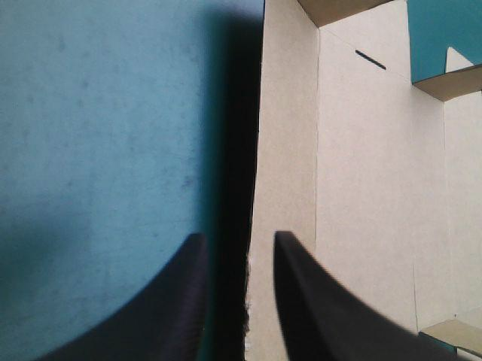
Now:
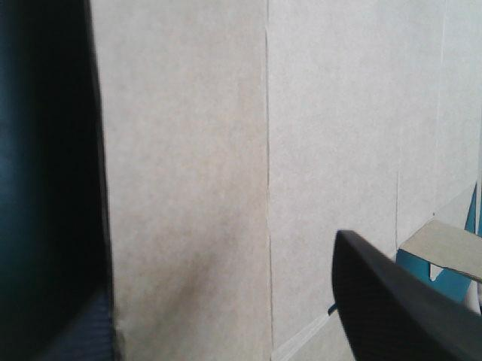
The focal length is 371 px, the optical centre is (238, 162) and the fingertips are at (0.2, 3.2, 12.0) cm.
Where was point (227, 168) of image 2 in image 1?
[294, 215]
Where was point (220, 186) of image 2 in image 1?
[290, 222]
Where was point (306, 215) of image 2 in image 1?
[339, 270]
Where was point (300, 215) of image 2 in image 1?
[335, 268]
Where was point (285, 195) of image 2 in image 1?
[325, 251]
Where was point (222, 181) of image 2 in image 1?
[291, 220]
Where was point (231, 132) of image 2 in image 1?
[297, 198]
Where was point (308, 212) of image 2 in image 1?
[341, 268]
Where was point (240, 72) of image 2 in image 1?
[302, 172]
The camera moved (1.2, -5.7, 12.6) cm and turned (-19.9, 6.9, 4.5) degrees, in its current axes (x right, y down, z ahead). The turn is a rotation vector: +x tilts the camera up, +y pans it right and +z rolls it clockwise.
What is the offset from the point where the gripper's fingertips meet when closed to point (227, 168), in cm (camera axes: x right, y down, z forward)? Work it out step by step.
Same point in image 1: (294, 215)
Lens distortion: small
With the camera's turn undone = (294, 215) rotated by (19.9, -6.9, -4.5) degrees = (248, 82)
Disparity in y = 82 - 168 = -86 px
Pixels from centre = 82 - 162 = -80 px
Depth = (focal length × move down - pixels from centre × move ahead) / disparity = (371 × (-5.7) - (-80) × 12.6) / (-86) = (-2114.7 - (-1008)) / (-86) = -1106.7 / (-86) = 12.9 cm
Right of the camera = (x - centre x) × depth / focal length = (227 - 238) × 12.9 / 371 = -0.4 cm
Down from the camera = (y - centre y) × depth / focal length = (168 - 162) × 12.9 / 371 = 0.2 cm
From the fingertips = (right, down, depth) - fingertips = (-0.4, 0.2, 12.9) - (0.2, 3.2, 12.0) = (-0.6, -3.0, 0.9) cm
Between the fingers? no
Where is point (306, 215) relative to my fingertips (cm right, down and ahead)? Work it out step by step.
Same point in image 1: (339, 270)
Lens distortion: small
With the camera's turn undone = (339, 270) rotated by (19.9, -6.9, -4.5) degrees = (292, 131)
Disparity in y = 131 - 215 = -84 px
Pixels from centre = 131 - 162 = -31 px
Depth = (focal length × move down - pixels from centre × move ahead) / disparity = (371 × (-5.7) - (-31) × 12.6) / (-84) = (-2114.7 - (-390.6)) / (-84) = -1724.1 / (-84) = 20.5 cm
Right of the camera = (x - centre x) × depth / focal length = (306 - 238) × 20.5 / 371 = 3.8 cm
Down from the camera = (y - centre y) × depth / focal length = (215 - 162) × 20.5 / 371 = 2.9 cm
From the fingertips = (right, down, depth) - fingertips = (3.8, 2.9, 20.5) - (0.2, 3.2, 12.0) = (3.6, -0.3, 8.5) cm
Between the fingers? no
